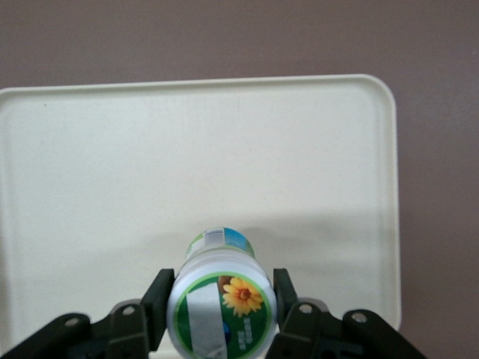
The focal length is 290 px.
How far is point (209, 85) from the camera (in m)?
0.274
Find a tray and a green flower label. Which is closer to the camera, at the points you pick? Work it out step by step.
Tray: pixel (117, 172), depth ≈ 27.4 cm
Green flower label: pixel (223, 310), depth ≈ 13.3 cm
Comparison: 13.3 < 27.4
Closer to the camera: green flower label
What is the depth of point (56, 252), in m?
0.274
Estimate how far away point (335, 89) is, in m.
0.280
